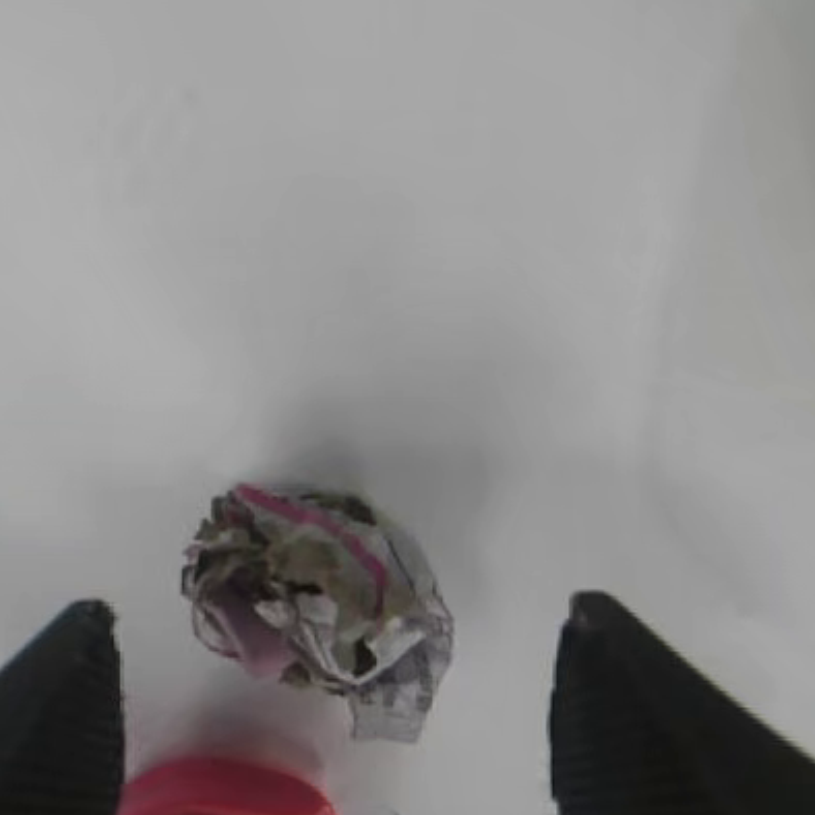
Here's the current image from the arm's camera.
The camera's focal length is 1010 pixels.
how far in front of the tool tip is the ball at 321,609, along the approach
Report lengths in centimeters. Digits only. -> 2.9
